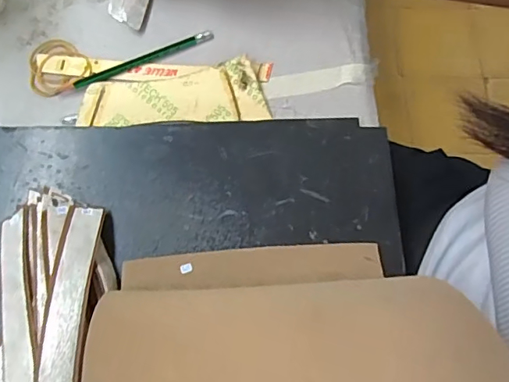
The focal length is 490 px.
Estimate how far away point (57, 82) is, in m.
0.437
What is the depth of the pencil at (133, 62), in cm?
43.6
